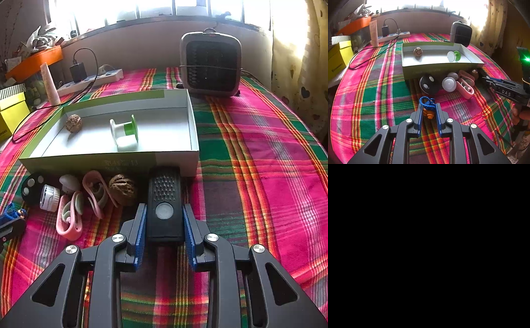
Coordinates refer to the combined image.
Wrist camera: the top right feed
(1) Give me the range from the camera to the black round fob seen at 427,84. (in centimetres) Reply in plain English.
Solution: Approximately 13.8 centimeters.
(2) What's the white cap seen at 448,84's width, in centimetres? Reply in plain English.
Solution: Somewhere near 2.8 centimeters.
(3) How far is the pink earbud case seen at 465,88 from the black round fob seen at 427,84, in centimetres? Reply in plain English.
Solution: Estimated: 8.2 centimeters.
